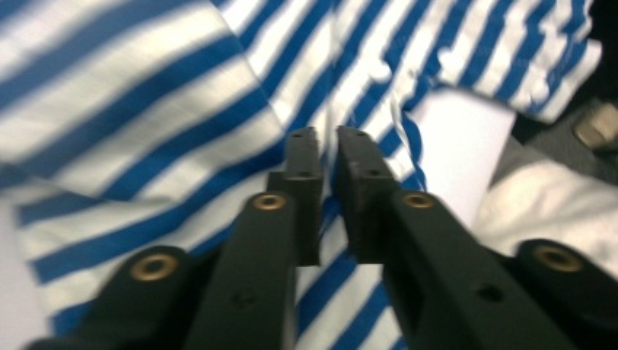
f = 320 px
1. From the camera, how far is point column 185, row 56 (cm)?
12.5 centimeters.
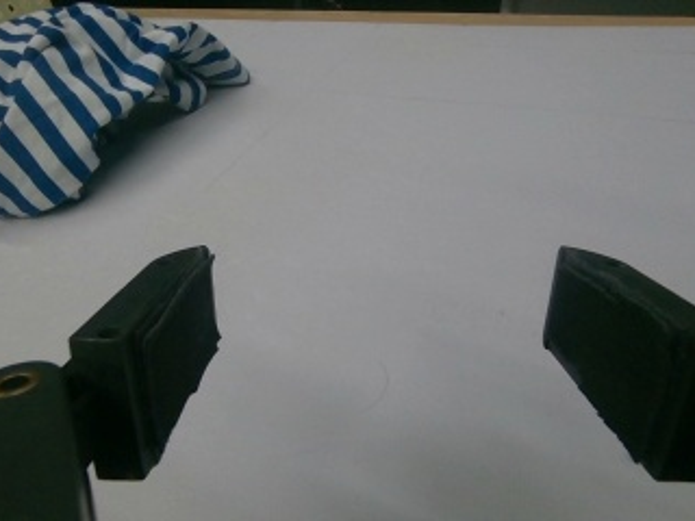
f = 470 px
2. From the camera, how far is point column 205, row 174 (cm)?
28.1 centimeters.
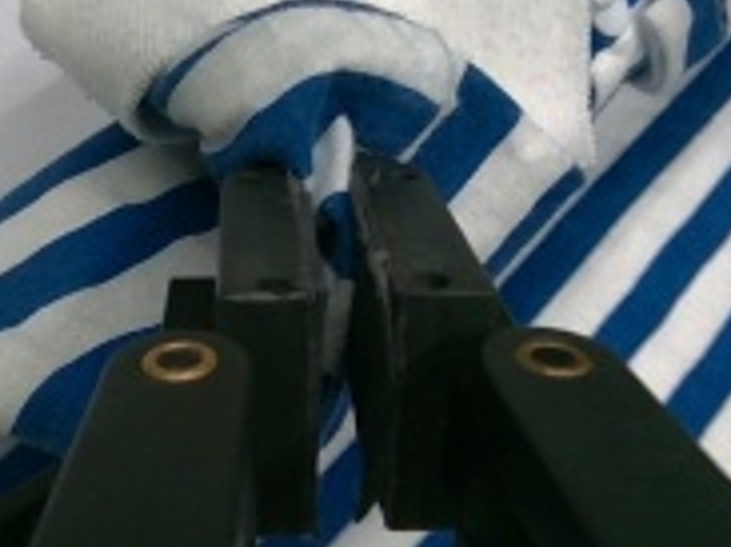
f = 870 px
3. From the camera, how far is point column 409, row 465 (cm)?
8.7 centimeters.
